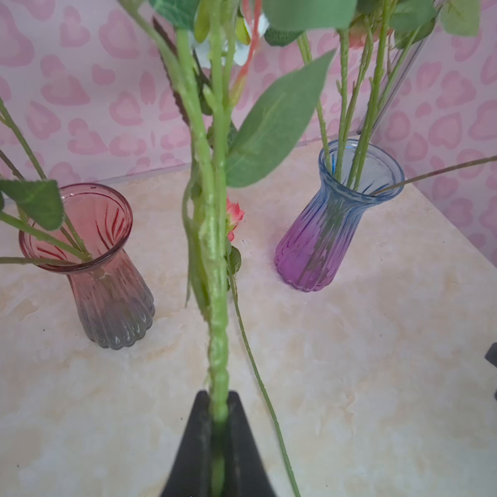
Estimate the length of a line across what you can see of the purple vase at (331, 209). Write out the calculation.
Actual size ≈ 22.2 cm
Opposite edges: (281, 275), (378, 148)
Apparent size = √((378 - 281)² + (275 - 148)²) = 160 px
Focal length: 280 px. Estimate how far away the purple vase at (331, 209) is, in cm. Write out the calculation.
Depth = focal length × actual size / apparent size = 280 × 22.2 / 160 = 38.9 cm
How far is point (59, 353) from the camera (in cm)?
39.8
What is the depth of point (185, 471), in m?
0.062
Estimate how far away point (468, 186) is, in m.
0.612
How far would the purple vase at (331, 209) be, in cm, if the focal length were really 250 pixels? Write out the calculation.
Depth = focal length × actual size / apparent size = 250 × 22.2 / 160 = 34.7 cm
